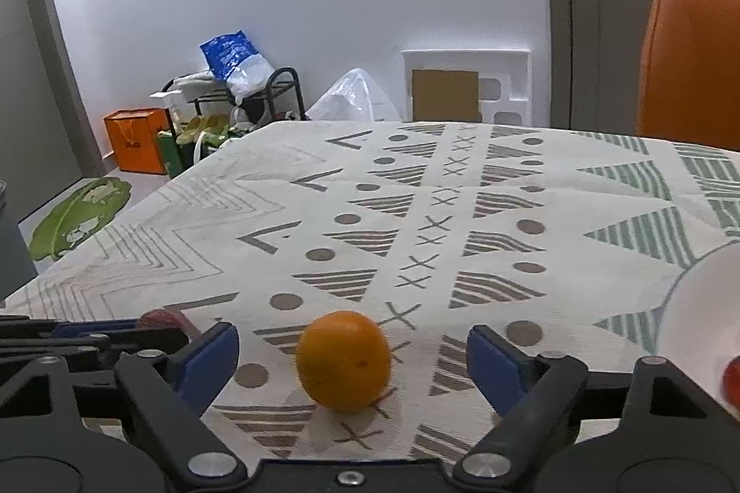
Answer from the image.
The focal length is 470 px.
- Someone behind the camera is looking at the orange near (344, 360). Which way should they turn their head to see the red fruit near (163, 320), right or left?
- left
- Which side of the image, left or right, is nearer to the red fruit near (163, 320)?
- left
